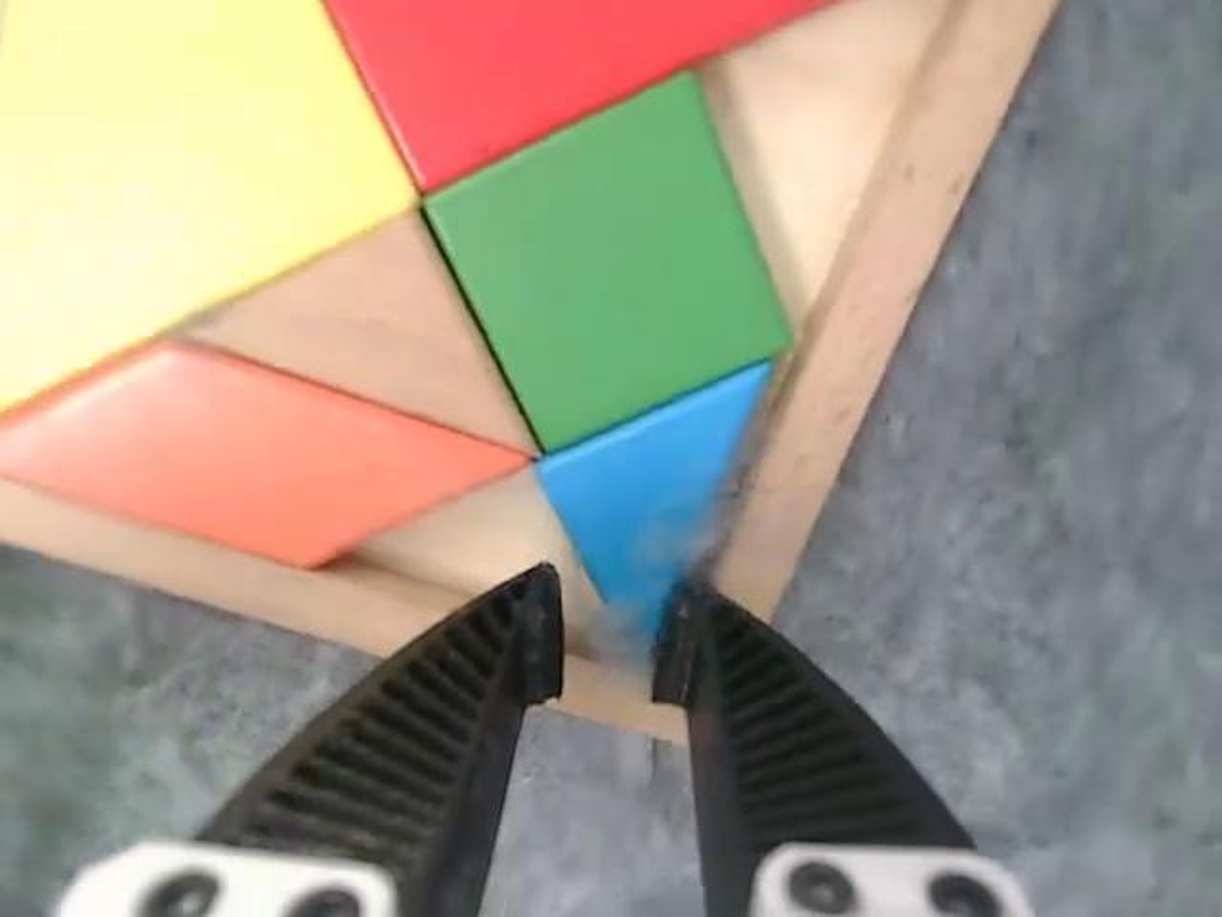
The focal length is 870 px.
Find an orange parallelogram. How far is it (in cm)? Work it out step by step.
Location: (251, 449)
Edge pixels: (233, 547), (283, 370)
Span in the image = √((283 - 233)² + (547 - 370)²) = 184 px
Actual span ≈ 2.9 cm
Depth = focal length × actual span / span in the image = 870 × 2.9 / 184 = 13.7 cm
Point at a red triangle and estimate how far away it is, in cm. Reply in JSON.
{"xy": [556, 58], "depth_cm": 11.0}
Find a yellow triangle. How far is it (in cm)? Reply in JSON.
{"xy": [174, 172], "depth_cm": 11.7}
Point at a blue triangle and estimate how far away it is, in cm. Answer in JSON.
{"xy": [640, 497], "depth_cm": 12.9}
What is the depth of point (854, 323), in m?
0.120
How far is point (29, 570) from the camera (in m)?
0.136
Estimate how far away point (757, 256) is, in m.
0.119
